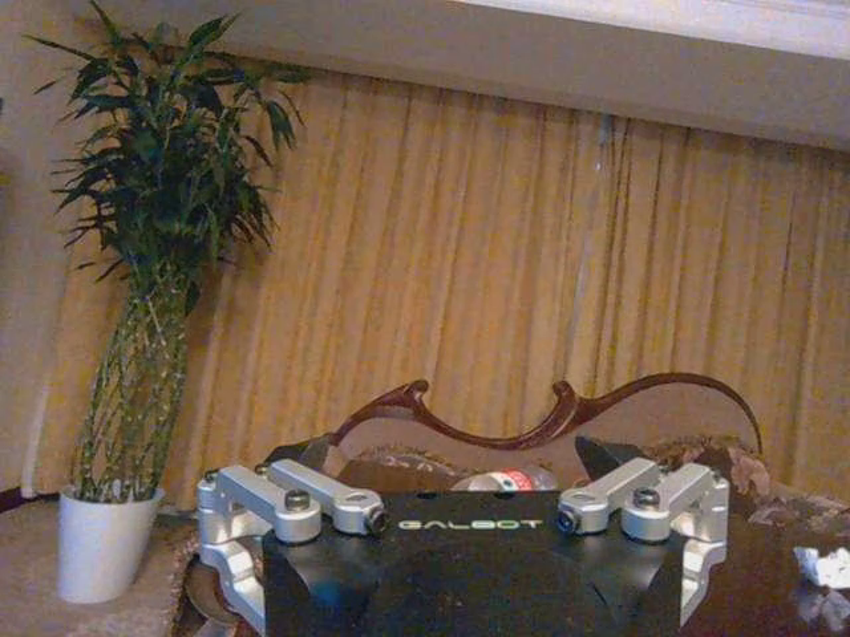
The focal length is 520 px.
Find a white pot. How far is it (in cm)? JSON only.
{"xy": [101, 536], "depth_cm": 174.5}
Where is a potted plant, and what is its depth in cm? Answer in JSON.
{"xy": [161, 169], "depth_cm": 176.5}
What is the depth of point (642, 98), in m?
2.350
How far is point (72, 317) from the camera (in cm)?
250.5
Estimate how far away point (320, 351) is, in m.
2.567
